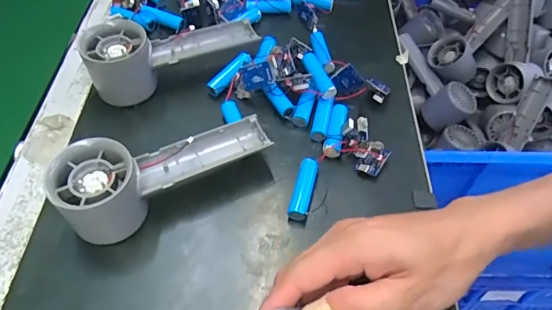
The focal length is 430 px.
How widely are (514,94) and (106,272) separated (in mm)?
572

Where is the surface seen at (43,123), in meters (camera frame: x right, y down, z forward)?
(-0.207, -0.028, 0.384)

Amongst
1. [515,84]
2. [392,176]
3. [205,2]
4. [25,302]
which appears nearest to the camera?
[25,302]

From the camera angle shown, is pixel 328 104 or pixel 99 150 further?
pixel 328 104

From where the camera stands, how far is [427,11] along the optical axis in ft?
2.263

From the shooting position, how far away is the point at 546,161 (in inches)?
19.05

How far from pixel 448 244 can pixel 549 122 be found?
49.2 centimetres

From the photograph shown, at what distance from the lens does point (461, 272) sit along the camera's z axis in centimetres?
24.1

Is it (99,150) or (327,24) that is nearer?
(99,150)

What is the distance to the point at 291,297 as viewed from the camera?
23.9 centimetres

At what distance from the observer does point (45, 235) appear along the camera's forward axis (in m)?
0.321

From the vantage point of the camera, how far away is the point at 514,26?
0.606m

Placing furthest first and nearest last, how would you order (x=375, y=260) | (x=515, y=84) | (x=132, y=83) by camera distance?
(x=515, y=84) > (x=132, y=83) > (x=375, y=260)

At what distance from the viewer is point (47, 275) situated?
0.305m

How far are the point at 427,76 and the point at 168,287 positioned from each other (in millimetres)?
489

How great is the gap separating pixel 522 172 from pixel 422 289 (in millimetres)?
366

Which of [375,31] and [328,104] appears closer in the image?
[328,104]

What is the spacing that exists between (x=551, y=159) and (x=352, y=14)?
0.275 meters

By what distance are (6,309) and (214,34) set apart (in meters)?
0.284

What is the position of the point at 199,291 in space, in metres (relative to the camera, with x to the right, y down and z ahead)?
(-0.055, 0.097, 0.307)

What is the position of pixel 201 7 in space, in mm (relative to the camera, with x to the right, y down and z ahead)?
(-79, -157, 458)

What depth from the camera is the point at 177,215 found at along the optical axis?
337 mm

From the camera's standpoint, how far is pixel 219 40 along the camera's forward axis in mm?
420
